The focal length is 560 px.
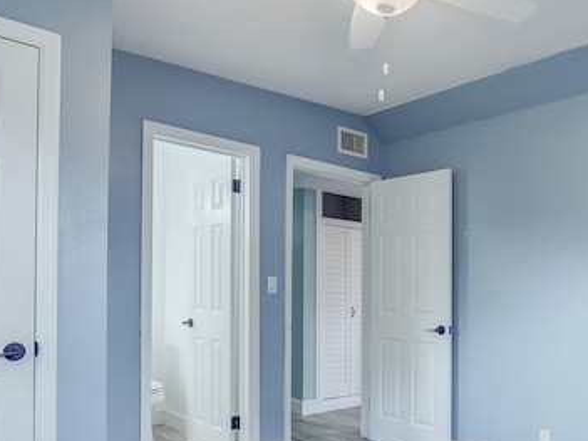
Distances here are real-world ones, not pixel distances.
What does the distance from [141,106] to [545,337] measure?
9.17 ft

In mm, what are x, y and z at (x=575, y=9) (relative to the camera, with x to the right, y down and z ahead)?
(1336, -1002, 2597)

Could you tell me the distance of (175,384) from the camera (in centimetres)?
469

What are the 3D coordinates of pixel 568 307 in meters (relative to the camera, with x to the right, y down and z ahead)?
(1.66, 0.52, 3.16)

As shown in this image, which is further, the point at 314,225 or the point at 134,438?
the point at 314,225

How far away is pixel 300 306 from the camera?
5.55 meters

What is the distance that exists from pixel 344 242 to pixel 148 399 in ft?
9.57

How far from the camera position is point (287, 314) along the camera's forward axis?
12.9ft

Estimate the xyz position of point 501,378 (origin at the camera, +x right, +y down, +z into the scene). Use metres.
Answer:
(1.37, 1.04, 3.49)

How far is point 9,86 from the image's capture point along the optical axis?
235 centimetres

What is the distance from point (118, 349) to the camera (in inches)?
129

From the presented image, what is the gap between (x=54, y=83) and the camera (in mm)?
2429

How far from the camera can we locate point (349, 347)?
5672 mm

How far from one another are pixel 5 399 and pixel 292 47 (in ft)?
7.21

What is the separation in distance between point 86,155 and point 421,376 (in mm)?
2626

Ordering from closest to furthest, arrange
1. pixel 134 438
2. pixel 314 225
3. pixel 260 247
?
pixel 134 438 < pixel 260 247 < pixel 314 225

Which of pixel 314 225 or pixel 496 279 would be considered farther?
pixel 314 225

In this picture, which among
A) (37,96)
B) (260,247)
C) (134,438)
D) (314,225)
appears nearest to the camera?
(37,96)

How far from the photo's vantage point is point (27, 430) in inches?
88.5

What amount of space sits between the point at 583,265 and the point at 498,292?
0.62 m

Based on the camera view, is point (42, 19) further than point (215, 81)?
No

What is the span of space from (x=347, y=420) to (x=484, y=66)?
3.31 meters

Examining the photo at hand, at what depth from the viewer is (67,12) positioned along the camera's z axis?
2507 millimetres
